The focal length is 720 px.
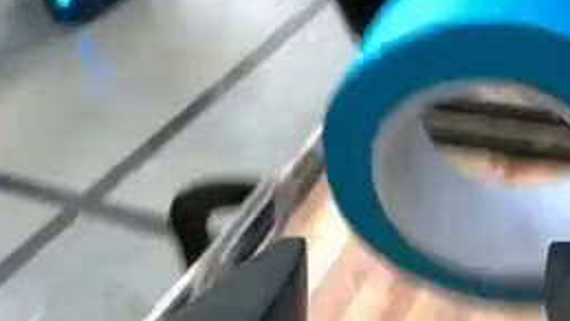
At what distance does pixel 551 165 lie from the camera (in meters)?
0.609

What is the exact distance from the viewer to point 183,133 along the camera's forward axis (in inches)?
101.62

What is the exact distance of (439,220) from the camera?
13.3 centimetres

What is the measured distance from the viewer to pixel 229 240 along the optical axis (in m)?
0.587

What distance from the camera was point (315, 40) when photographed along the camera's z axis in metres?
3.078

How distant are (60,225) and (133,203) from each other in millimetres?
220

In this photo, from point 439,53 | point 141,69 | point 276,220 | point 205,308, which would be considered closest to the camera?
point 205,308

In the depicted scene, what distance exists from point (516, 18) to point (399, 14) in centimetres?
2.1

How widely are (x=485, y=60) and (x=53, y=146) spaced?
8.860ft

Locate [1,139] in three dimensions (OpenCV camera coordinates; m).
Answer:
(-1.045, -0.078, 2.784)

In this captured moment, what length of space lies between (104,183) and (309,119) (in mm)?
713

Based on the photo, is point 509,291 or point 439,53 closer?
point 439,53

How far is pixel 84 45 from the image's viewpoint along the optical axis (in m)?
3.447

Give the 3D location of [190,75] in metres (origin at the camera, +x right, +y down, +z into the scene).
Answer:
(-0.375, -0.345, 2.968)

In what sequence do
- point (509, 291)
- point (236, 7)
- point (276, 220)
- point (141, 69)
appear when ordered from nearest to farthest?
1. point (509, 291)
2. point (276, 220)
3. point (141, 69)
4. point (236, 7)

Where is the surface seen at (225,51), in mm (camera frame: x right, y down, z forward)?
(-247, -470, 3131)

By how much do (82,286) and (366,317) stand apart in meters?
1.598

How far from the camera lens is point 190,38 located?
3.311 metres

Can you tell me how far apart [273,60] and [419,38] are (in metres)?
2.895

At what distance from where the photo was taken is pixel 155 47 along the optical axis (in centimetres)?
329.8

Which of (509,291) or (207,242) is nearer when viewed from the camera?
(509,291)

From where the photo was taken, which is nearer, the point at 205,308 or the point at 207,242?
the point at 205,308

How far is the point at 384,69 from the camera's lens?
0.108 meters
